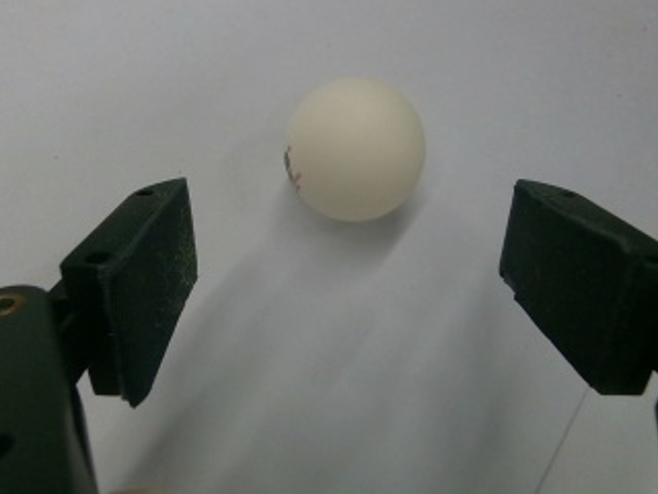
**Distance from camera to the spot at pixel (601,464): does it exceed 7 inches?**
No.

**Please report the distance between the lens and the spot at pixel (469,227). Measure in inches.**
Approximately 5.7 inches.

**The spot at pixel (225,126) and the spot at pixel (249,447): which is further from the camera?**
The spot at pixel (225,126).

